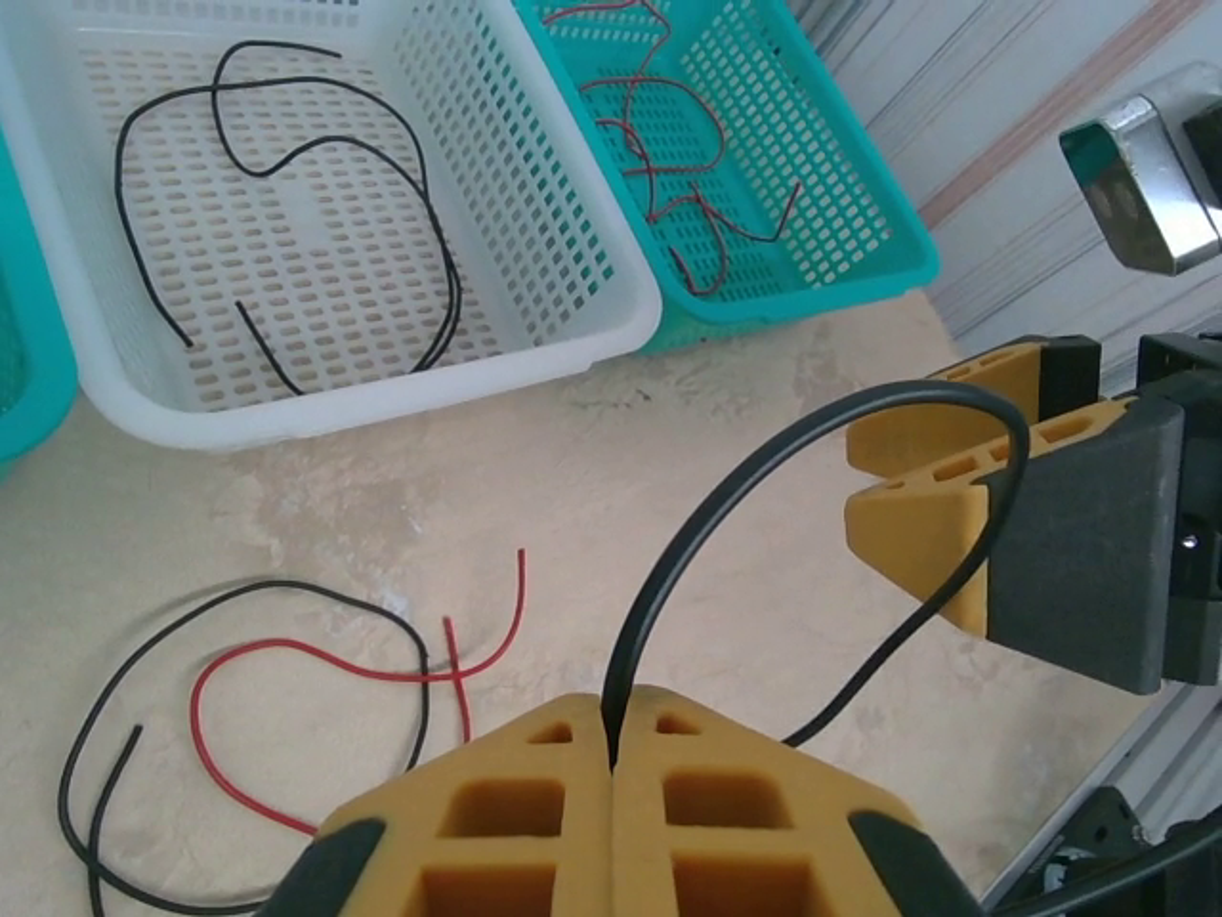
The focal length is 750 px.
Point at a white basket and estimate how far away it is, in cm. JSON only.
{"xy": [325, 247], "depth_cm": 43.5}
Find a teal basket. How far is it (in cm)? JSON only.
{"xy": [854, 247], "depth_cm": 57.7}
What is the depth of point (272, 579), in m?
0.356
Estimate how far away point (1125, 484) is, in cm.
14.3
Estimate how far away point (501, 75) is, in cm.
44.5
